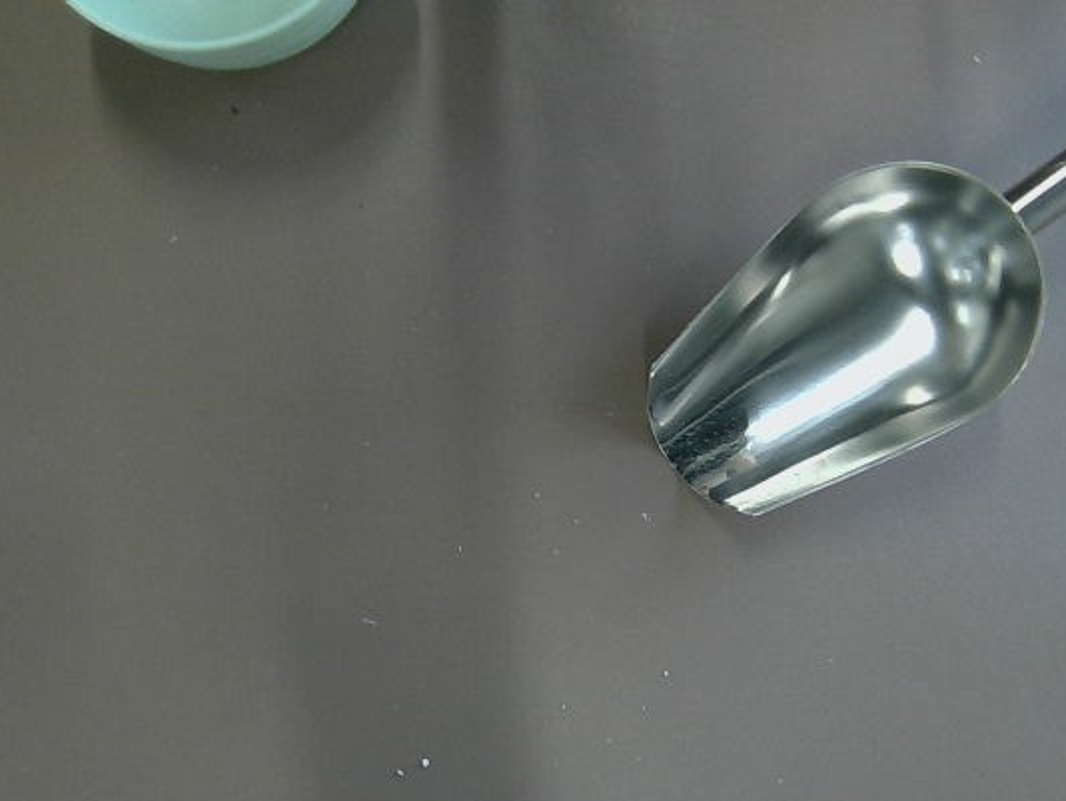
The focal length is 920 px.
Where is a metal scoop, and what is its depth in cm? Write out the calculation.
Position in the image: (885, 314)
Opposite edges: (870, 169), (1028, 355)
Size in pixels = sqrt((1028 - 870)**2 + (355 - 169)**2) = 244 px
Real size ~ 8.8 cm
Distance = focal length * real size / size in pixels = 920 * 8.8 / 244 = 33.2 cm
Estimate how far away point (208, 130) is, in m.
0.38
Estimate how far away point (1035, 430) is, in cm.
36.2
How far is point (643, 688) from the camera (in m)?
0.36
